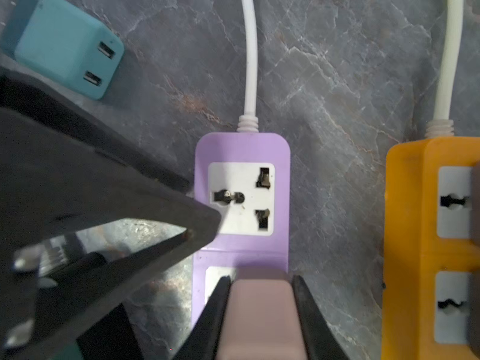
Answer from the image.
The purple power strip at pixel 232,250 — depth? About 4.0 in.
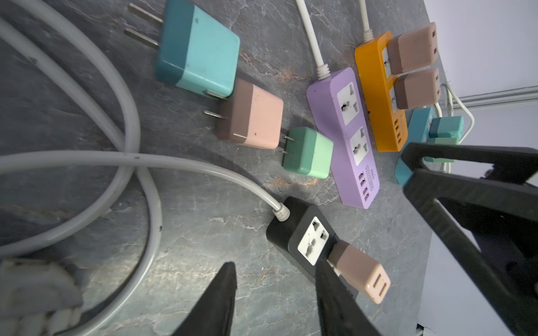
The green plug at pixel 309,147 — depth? About 6.9 in.
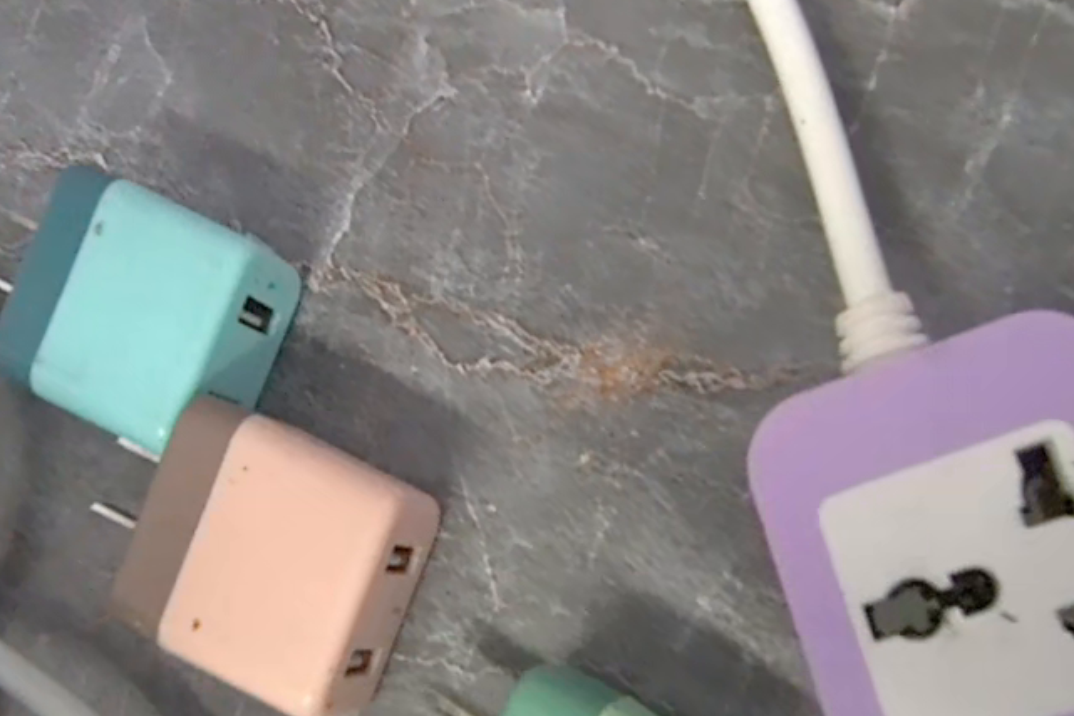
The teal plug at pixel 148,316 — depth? About 8.0 in.
